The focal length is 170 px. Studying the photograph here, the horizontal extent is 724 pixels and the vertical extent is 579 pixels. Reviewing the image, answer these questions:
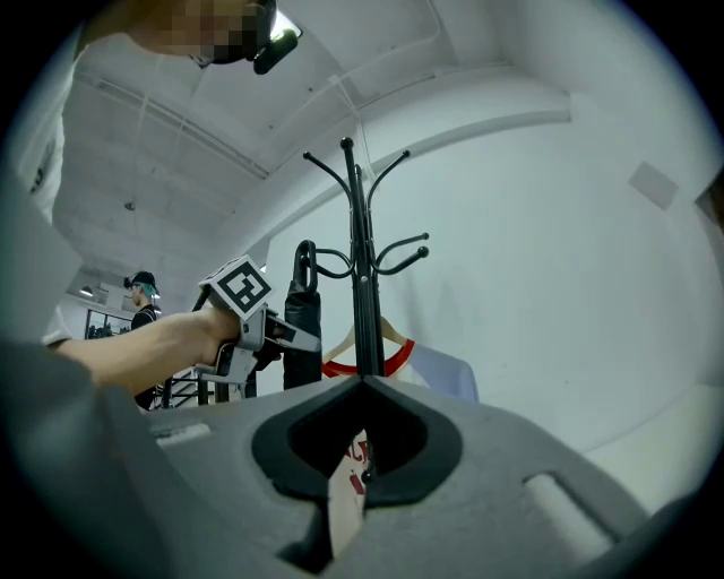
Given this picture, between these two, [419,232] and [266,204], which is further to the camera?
[266,204]

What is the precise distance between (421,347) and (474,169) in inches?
32.31

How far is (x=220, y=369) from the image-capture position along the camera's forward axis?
0.560 feet

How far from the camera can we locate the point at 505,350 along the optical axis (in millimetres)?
404

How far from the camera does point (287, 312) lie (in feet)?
0.94

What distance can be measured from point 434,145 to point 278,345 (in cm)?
116.6

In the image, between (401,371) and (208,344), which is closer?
(208,344)

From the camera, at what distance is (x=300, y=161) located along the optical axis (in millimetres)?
1662

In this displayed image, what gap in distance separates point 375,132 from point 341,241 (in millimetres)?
942

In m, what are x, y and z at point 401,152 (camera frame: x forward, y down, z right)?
(0.823, -0.792, 0.221)

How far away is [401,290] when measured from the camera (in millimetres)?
641

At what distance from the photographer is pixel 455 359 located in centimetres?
33.9

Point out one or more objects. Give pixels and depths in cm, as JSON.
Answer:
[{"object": "umbrella", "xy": [304, 325], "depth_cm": 27.9}]

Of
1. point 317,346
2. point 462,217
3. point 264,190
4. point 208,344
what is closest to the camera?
point 208,344

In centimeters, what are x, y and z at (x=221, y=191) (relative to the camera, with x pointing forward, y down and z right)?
(228.5, -173.4, -252.6)

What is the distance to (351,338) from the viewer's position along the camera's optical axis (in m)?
0.38

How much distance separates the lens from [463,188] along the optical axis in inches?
24.18

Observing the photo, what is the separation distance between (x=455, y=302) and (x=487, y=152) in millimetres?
777
